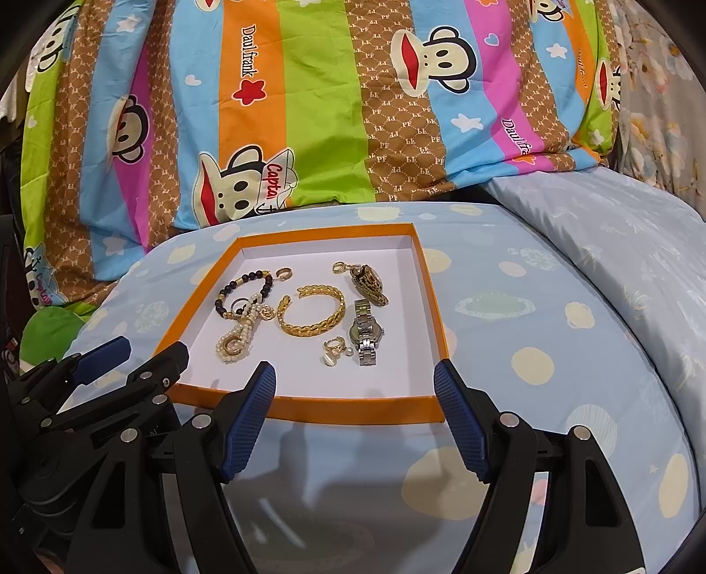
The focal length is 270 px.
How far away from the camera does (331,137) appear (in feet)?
1.42

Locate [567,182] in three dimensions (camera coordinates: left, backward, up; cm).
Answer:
(-40.8, -37.2, 22.0)

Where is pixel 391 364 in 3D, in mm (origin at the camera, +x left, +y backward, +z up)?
(-25, -185, -47)

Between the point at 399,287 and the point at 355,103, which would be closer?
the point at 399,287

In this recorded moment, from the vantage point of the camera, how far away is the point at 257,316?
0.777 feet

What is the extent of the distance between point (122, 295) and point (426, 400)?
1.386 ft

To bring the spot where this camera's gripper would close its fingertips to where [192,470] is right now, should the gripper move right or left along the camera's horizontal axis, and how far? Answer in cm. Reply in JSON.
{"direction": "left", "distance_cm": 4.3}

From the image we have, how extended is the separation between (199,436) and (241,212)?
18.69 inches

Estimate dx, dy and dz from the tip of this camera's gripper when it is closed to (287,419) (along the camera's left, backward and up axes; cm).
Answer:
(4.3, -2.7, -4.0)

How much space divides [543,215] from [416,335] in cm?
26.5

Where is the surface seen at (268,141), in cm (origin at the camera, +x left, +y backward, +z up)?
(16.1, -43.2, 29.0)

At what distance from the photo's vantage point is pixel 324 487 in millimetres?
122

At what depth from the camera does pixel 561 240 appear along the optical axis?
0.26m

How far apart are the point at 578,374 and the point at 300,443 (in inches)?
7.96

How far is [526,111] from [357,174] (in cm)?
45.7

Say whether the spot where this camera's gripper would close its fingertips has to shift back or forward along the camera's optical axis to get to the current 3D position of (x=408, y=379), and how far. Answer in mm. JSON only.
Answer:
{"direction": "forward", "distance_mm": 45}

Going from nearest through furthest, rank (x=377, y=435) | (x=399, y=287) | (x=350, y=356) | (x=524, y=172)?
(x=377, y=435) < (x=350, y=356) < (x=399, y=287) < (x=524, y=172)

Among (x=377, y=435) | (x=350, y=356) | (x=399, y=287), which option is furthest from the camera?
(x=399, y=287)

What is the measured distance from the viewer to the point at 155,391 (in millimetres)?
97

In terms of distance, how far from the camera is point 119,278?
45.1cm

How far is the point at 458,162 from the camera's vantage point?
42.3 centimetres

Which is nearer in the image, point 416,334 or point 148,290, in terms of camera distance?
point 416,334

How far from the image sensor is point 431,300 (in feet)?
0.67

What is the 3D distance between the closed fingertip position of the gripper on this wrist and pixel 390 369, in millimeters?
59

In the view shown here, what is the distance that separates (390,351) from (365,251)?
146 mm

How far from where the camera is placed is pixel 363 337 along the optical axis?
7.66 inches

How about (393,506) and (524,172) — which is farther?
(524,172)
